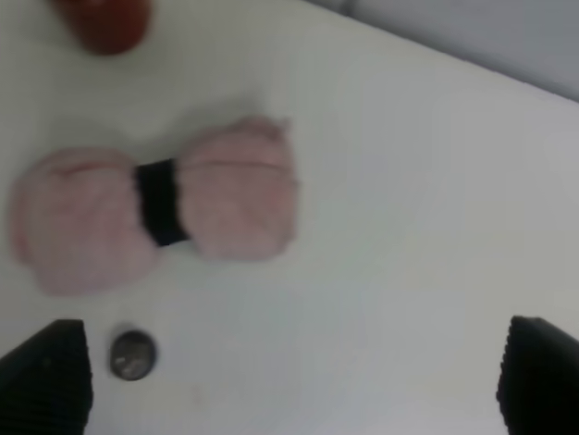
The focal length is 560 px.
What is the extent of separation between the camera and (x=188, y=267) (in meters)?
0.405

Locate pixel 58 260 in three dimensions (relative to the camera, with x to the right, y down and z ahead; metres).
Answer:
(-0.130, 0.024, 0.315)

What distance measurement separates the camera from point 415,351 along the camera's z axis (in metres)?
0.410

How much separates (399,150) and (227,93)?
13.6 centimetres

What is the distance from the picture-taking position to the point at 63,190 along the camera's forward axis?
1.014 ft

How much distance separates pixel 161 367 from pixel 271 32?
261mm

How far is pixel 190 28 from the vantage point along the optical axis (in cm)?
42.4

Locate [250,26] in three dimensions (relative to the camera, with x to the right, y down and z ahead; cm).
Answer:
(-3.0, -14.6, 42.7)

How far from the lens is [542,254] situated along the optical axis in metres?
0.425

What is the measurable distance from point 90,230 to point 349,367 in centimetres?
20.7

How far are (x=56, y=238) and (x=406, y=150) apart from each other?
25.4 centimetres

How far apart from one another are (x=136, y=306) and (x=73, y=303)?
0.044 m

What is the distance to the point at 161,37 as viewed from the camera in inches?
16.58

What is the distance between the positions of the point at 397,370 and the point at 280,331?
89 mm

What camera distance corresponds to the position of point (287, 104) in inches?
16.65

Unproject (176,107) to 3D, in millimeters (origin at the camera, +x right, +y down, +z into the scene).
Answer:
(-84, -82, 416)

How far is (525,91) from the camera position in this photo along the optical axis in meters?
0.437

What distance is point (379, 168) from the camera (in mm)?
423

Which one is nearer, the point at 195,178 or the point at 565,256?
the point at 195,178

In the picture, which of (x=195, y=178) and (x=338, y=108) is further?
(x=338, y=108)
